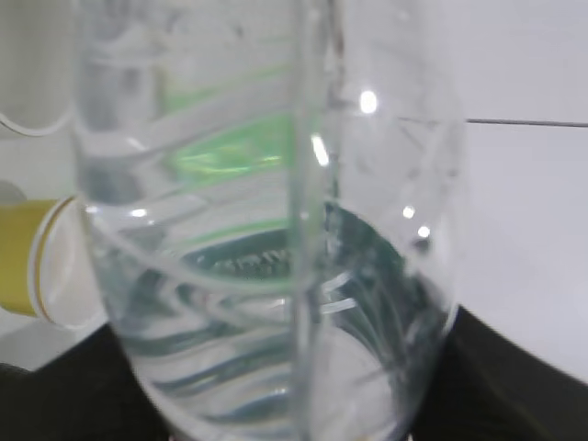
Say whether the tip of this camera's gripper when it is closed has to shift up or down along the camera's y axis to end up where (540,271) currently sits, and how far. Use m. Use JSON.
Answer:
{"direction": "down", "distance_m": 0.046}

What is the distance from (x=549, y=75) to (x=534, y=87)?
0.022m

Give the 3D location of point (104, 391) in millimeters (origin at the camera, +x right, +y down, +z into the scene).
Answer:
(-28, 27, 66)

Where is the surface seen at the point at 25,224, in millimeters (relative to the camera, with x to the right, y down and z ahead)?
(-141, 11, 237)

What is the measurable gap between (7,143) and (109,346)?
216mm

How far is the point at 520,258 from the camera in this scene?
48.0 cm

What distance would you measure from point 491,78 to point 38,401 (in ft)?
1.649

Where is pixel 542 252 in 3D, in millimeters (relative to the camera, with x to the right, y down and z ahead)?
(261, 51, 481)

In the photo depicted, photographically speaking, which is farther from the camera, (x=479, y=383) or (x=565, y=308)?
(x=565, y=308)

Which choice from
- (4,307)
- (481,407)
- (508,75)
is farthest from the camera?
(508,75)

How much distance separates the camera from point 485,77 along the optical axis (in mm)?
475

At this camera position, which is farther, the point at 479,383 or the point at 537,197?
the point at 537,197

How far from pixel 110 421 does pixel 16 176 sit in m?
0.237

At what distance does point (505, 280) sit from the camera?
1.573ft

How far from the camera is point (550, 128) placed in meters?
0.482

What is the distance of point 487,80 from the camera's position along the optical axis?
0.475 m

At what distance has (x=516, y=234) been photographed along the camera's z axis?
480 millimetres

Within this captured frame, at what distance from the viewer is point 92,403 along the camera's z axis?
0.207 ft

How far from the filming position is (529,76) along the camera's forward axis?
48.0 centimetres

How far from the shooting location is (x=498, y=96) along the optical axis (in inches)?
18.72

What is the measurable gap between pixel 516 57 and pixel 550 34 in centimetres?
4.5

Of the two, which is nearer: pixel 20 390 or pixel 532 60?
pixel 20 390

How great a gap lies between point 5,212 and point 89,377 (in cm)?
21.1

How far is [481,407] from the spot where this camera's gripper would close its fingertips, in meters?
0.065

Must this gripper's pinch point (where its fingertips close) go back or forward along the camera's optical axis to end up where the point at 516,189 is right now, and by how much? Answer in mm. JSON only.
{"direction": "forward", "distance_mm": 359}

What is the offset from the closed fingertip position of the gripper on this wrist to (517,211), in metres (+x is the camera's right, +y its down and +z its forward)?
(0.235, -0.017, 0.359)

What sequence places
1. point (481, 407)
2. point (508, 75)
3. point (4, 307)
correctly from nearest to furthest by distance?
point (481, 407) < point (4, 307) < point (508, 75)
